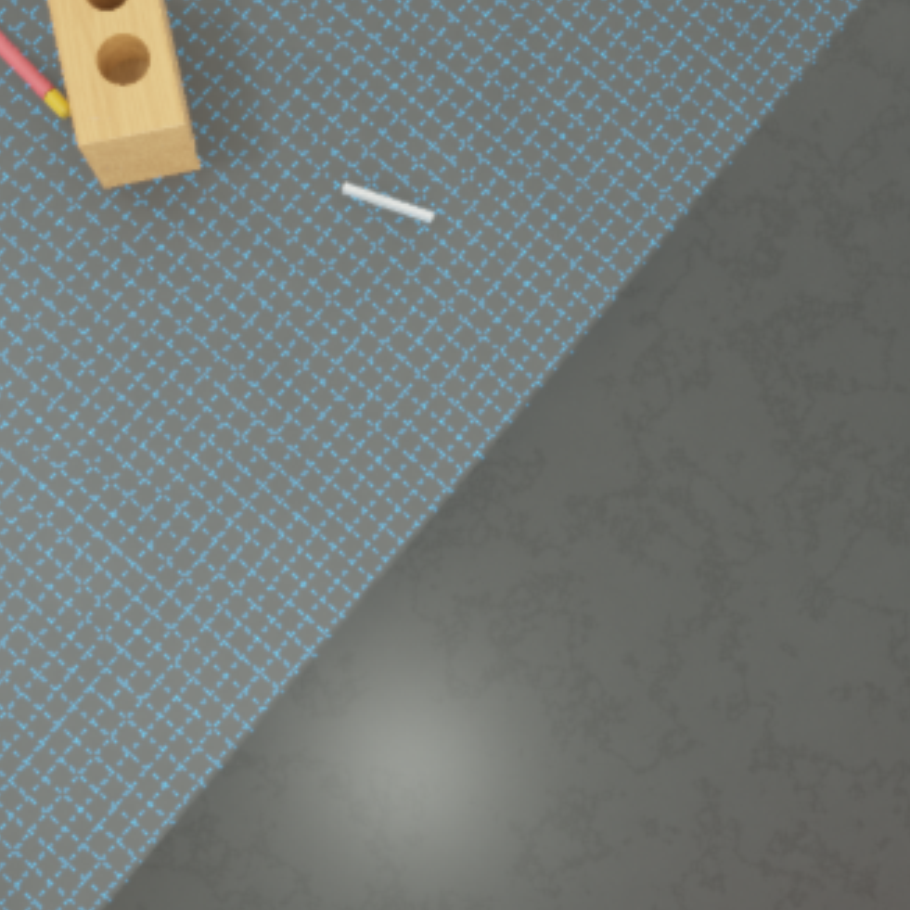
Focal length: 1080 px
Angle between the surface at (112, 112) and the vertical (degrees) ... 90
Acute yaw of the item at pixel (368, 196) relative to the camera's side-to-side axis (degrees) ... 18
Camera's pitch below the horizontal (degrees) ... 82
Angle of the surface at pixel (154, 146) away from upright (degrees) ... 0
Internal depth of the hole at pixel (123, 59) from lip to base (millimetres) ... 24
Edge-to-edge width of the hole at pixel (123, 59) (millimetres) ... 23
